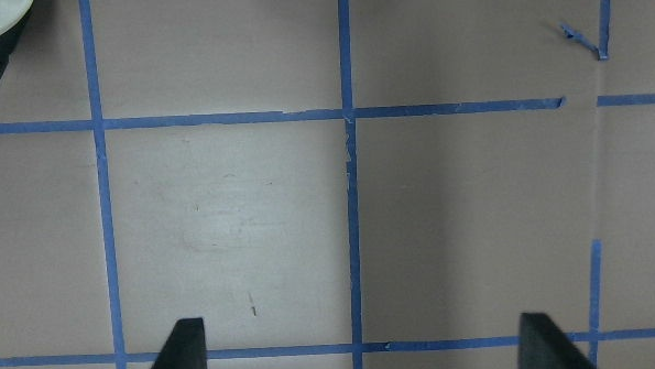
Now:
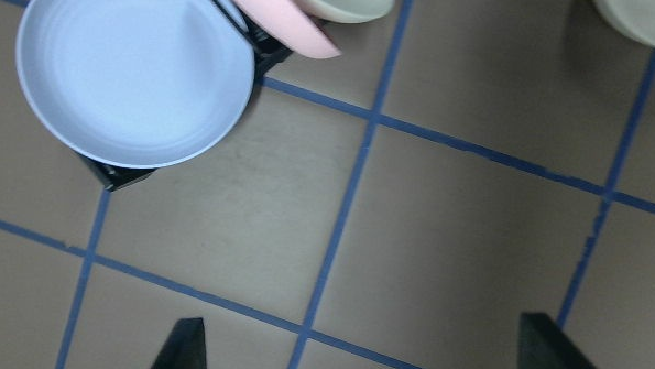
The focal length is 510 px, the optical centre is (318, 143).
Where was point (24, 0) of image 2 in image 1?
out of view
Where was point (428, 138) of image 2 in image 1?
[159, 124]
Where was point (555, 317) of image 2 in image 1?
[353, 250]
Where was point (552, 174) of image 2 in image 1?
[291, 115]
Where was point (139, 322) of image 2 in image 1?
out of view
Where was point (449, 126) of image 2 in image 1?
[174, 105]
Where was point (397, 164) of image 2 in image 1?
[141, 161]
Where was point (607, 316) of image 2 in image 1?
[401, 230]
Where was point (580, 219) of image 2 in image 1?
[336, 148]
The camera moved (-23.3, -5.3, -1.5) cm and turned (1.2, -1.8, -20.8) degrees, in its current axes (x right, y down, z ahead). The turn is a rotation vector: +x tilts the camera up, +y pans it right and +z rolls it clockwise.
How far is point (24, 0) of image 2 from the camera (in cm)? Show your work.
Match in image 1: out of view, so can't triangulate
Estimated depth ≈ 52.2 cm
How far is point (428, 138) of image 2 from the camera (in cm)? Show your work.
Match in image 1: (159, 124)
Lens distortion: small
Corrected for the turn = (159, 124) rotated by (-1.2, 1.8, 20.8) degrees = (191, 83)
Parallax in x = 191 − 428 = -237 px
Pixels from centre = 191 − 318 = -127 px
Depth = (focal length × move right − pixels from centre × move ahead) / parallax = (510 × (-23.3) − (-127) × (-1.5)) / (-237) = (-11883 − 190.5) / (-237) = -12073.5 / (-237) = 50.9 cm
